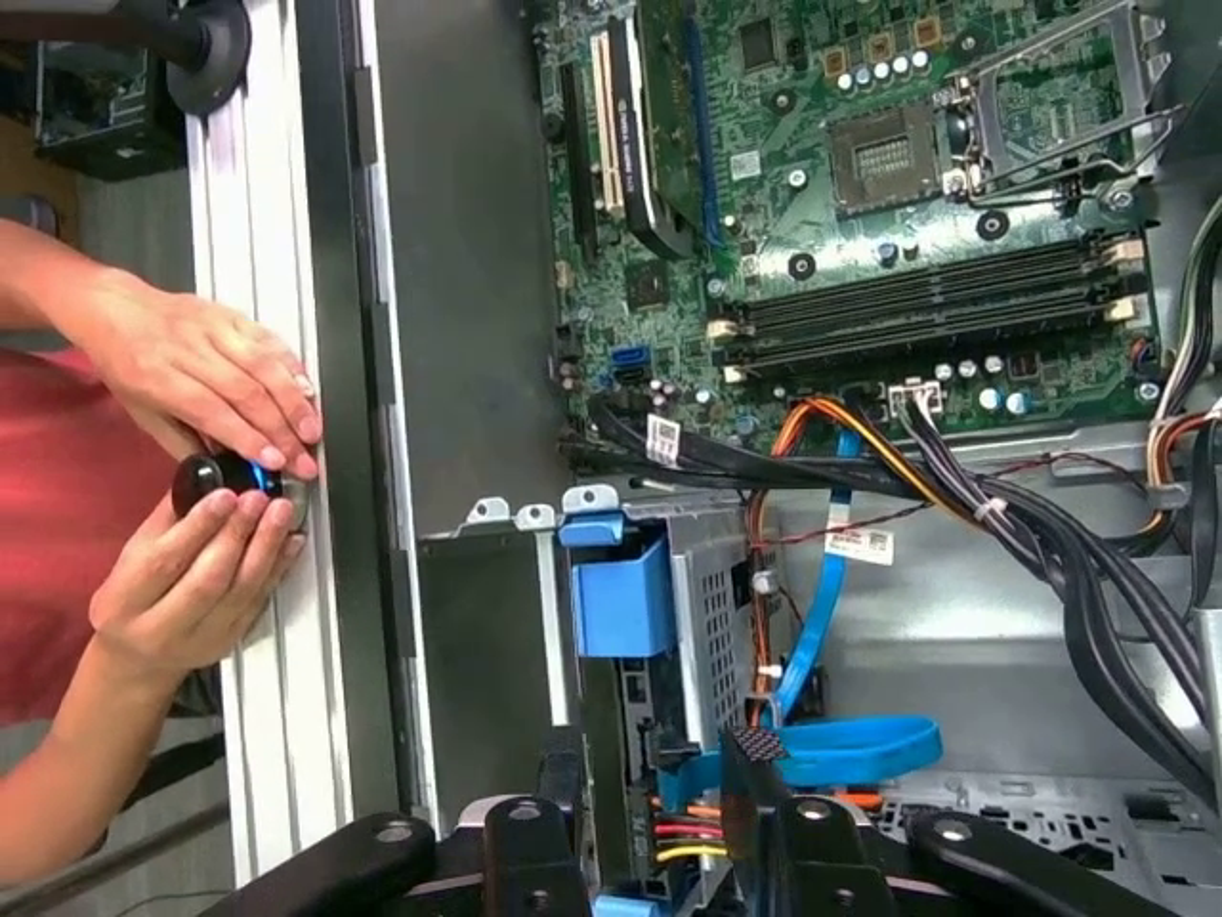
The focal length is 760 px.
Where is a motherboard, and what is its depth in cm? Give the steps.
Location: (867, 201)
Opposite edges: (555, 226), (1147, 218)
Size in pixels = sqrt((1147 - 555)^2 + (226 - 218)^2) = 592 px
Actual size ≈ 24.9 cm
Distance from the camera = focal length * actual size / size in pixels = 760 * 24.9 / 592 = 32.0 cm
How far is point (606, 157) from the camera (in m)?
0.353
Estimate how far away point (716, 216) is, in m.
0.339
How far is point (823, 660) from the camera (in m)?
0.339
